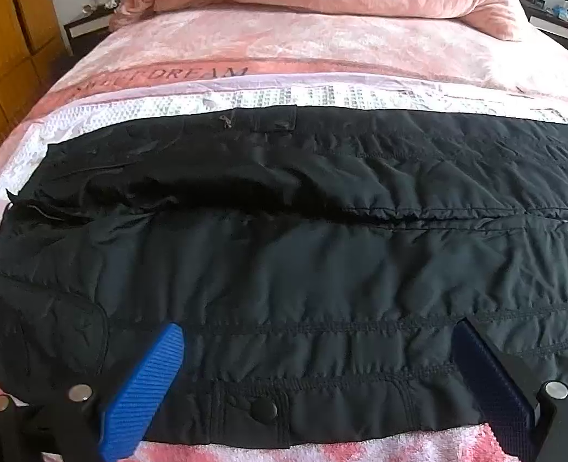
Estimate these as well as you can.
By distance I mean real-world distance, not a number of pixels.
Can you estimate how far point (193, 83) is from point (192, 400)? 53.7 centimeters
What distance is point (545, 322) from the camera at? 22.7 centimeters
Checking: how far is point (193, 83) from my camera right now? 56.9 centimeters
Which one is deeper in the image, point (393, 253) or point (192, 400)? point (393, 253)
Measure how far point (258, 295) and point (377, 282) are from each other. 9.9 centimeters
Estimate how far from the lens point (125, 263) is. 29.0 centimeters
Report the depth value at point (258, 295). 27.2 centimeters
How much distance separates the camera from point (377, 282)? 27.2 centimeters
